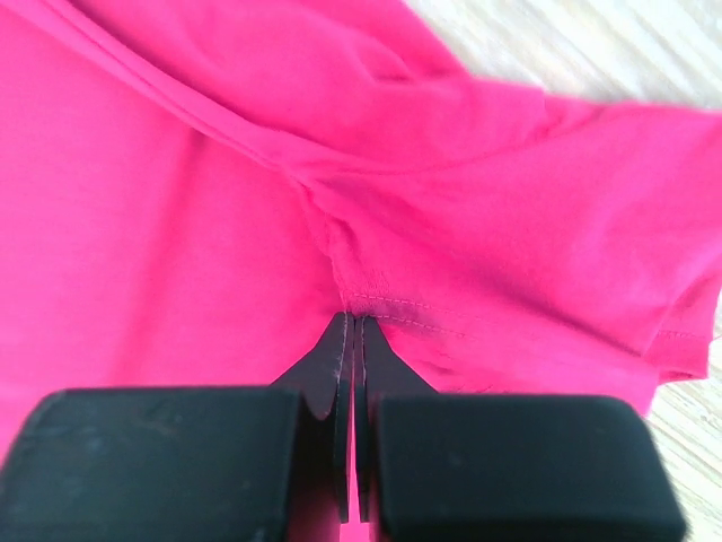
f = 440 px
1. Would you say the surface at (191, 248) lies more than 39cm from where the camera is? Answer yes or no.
No.
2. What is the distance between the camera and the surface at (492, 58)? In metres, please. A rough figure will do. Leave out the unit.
0.19
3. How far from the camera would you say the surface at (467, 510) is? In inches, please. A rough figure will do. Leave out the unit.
1
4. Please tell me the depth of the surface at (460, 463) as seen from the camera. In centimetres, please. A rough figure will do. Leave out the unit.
3
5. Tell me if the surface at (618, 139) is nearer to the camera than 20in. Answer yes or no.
Yes.
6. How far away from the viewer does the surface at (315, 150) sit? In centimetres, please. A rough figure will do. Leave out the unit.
17
